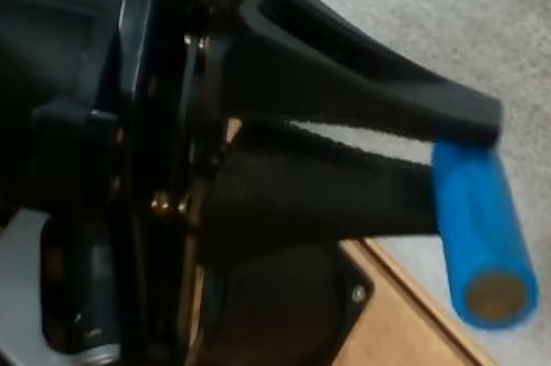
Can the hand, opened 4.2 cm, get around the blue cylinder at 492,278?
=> yep
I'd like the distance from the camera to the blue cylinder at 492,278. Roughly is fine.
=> 20 cm
